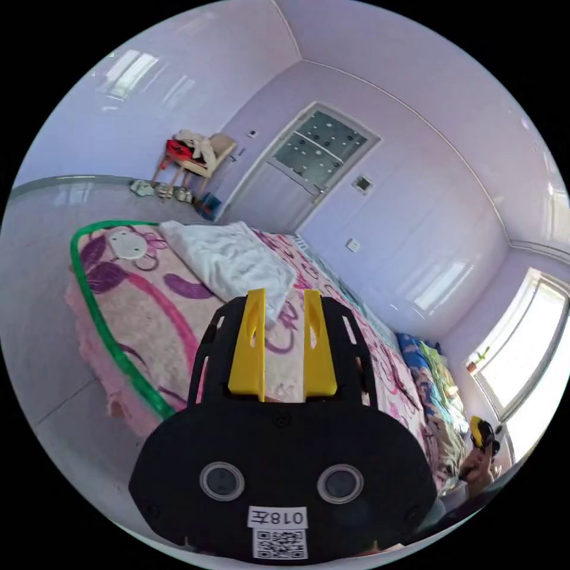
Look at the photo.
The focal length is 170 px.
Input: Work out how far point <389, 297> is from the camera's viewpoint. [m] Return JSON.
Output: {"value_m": 1.81}
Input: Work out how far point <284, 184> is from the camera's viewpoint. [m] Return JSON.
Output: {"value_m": 1.75}
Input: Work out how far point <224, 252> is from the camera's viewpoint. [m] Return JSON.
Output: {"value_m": 0.45}
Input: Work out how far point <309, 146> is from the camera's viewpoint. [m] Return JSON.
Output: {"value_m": 1.55}
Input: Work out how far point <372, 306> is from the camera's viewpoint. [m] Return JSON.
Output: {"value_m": 1.88}
